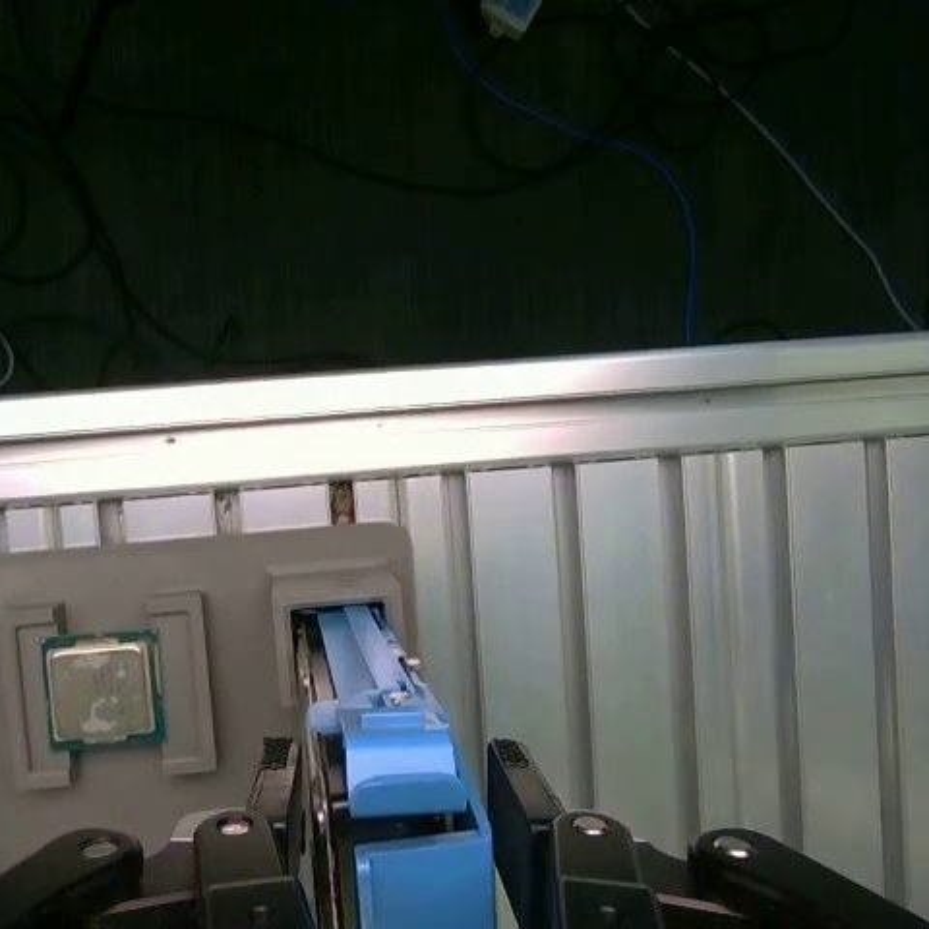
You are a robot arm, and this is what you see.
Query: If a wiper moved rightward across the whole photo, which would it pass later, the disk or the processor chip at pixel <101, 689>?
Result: the disk
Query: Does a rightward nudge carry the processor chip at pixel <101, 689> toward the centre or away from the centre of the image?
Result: toward the centre
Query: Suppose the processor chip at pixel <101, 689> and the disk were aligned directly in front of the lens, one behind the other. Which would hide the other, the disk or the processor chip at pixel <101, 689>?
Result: the disk
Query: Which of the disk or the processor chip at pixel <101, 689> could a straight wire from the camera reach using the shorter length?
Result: the disk
